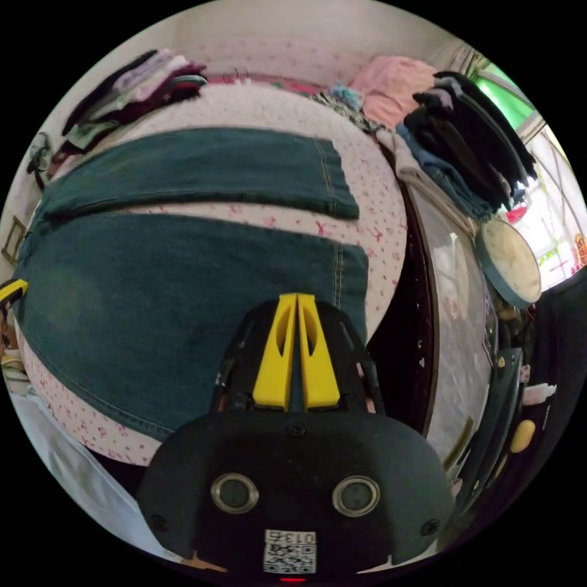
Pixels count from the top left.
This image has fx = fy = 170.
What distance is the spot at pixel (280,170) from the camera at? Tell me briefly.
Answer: Looks like 277 millimeters.
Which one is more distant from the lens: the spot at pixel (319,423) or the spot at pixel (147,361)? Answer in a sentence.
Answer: The spot at pixel (147,361) is farther.
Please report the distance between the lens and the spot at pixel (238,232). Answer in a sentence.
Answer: That's 225 millimeters.
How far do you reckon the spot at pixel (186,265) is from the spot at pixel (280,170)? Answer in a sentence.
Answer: It's about 241 millimeters.
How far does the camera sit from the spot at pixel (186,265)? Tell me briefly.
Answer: Close to 197 millimeters.
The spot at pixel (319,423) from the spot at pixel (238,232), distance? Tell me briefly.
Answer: About 236 millimeters.
